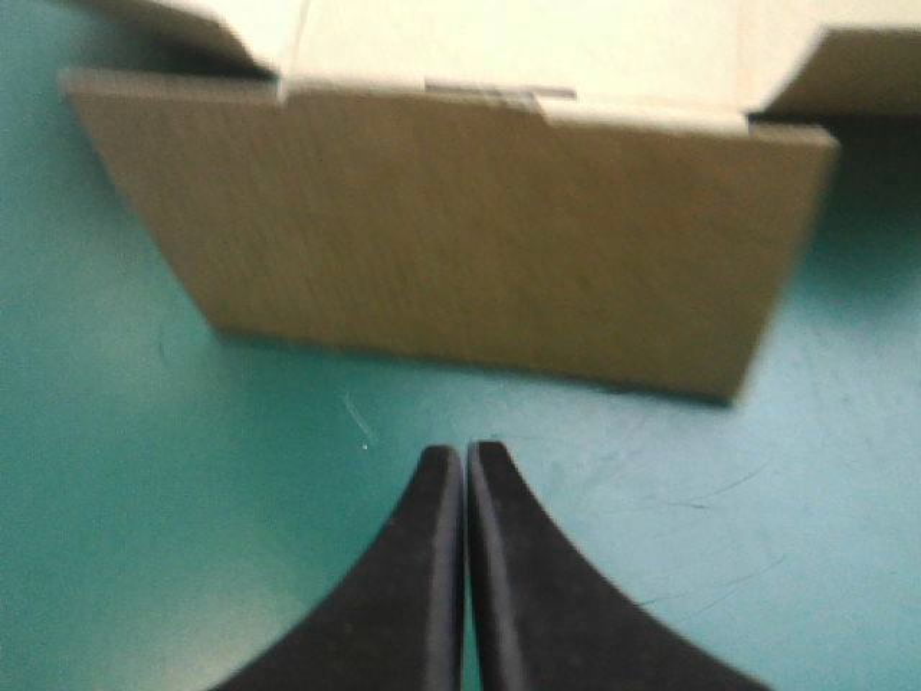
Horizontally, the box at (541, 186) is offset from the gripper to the right.
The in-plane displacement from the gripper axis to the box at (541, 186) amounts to 2.0 cm to the right and 4.0 cm up.
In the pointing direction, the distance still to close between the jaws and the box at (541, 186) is 6.7 cm.
